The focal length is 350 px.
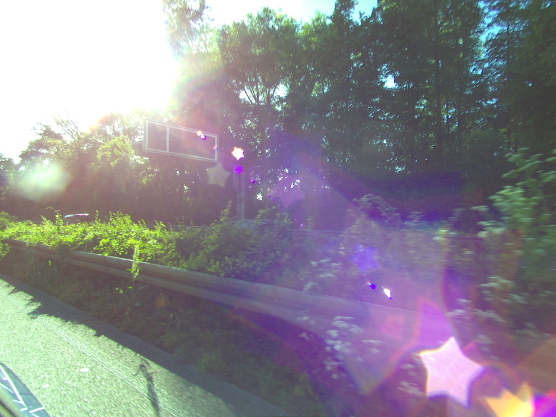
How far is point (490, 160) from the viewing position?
17.0 meters

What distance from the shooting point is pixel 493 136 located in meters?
16.3

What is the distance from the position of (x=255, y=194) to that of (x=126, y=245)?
2069 centimetres

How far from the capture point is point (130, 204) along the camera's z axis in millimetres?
41583

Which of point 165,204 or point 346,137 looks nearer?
point 346,137

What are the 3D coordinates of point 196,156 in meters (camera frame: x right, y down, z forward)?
(-5.52, -3.39, 23.59)

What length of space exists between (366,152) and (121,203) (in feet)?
102

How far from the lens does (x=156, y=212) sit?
37991 millimetres

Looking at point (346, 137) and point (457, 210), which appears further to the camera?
point (346, 137)

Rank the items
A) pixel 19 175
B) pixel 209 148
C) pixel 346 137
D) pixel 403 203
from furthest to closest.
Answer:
pixel 19 175, pixel 209 148, pixel 346 137, pixel 403 203

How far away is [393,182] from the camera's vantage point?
65.0ft

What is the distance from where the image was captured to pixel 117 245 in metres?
6.32

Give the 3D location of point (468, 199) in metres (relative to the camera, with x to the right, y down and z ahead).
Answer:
(9.41, -0.43, 16.94)

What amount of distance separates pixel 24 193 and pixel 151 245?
82721mm

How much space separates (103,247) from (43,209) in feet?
224

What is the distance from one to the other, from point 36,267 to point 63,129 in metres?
62.4

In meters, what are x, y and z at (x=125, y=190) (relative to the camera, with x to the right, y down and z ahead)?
(-18.61, -2.17, 42.83)

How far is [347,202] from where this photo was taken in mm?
21519

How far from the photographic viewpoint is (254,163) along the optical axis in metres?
27.9

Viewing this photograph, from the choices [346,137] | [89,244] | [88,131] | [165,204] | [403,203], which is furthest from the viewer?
[88,131]

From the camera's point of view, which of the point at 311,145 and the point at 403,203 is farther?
the point at 311,145

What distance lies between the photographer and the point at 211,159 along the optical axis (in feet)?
79.8

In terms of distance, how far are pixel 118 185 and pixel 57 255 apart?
38.1m
